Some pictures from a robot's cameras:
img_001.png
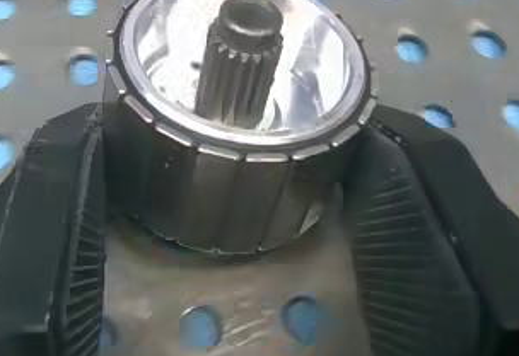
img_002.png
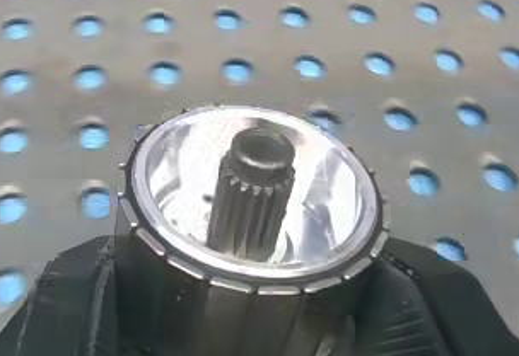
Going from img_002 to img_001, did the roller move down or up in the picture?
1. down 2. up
2

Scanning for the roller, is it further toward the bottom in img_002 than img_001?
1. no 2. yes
2

